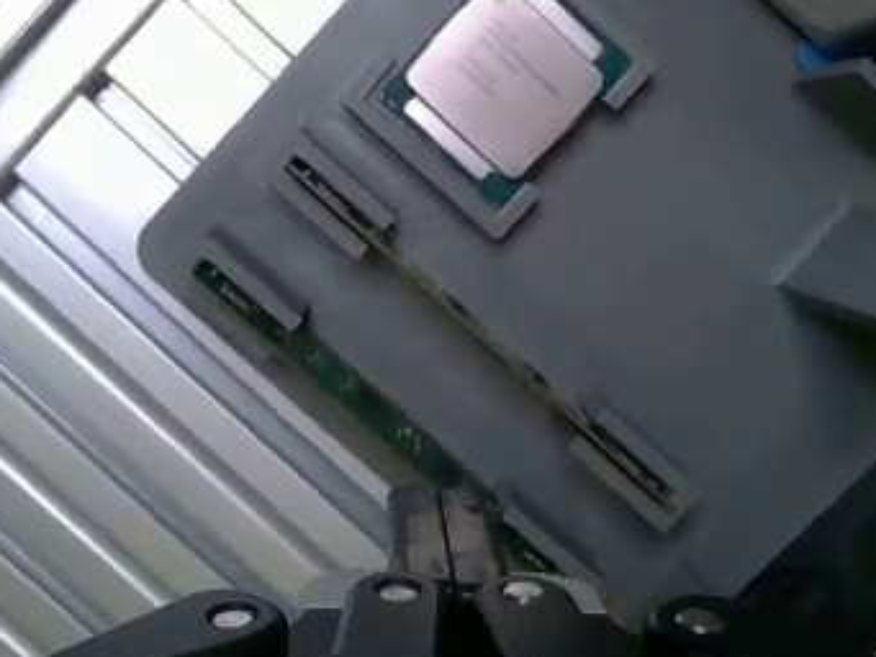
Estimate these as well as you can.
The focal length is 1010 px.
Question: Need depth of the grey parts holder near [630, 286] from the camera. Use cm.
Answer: 29 cm.

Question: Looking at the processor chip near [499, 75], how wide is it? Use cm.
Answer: 4 cm.

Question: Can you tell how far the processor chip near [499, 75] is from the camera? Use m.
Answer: 0.27 m.

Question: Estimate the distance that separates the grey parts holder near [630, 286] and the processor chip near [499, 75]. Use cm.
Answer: 7 cm.

